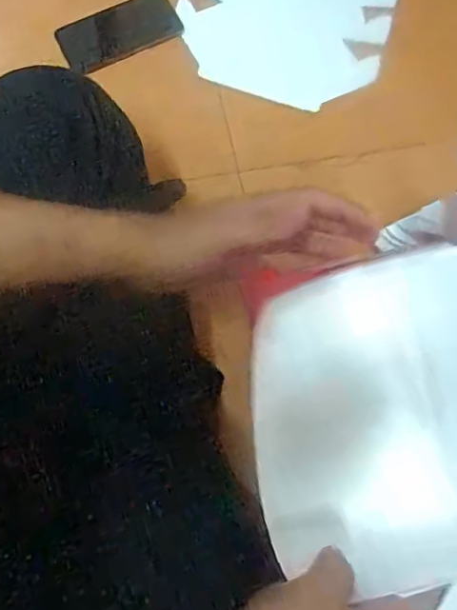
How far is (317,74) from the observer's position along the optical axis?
74.1cm

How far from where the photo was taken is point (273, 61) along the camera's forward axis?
733mm

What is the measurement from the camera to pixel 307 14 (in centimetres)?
74.1

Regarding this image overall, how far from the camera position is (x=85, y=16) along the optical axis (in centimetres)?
69.3

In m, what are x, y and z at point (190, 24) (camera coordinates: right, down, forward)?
(-0.050, -0.401, 0.725)

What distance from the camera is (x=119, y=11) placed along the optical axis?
0.70 m

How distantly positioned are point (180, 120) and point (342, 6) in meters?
0.29

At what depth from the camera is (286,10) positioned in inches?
28.98

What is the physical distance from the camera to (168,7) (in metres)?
0.72

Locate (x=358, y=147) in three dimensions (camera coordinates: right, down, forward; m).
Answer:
(0.164, -0.211, 0.721)

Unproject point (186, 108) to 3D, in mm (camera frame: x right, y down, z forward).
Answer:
(-55, -263, 700)

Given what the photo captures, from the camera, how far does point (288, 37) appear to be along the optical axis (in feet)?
2.41

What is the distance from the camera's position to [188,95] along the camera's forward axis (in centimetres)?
70.5
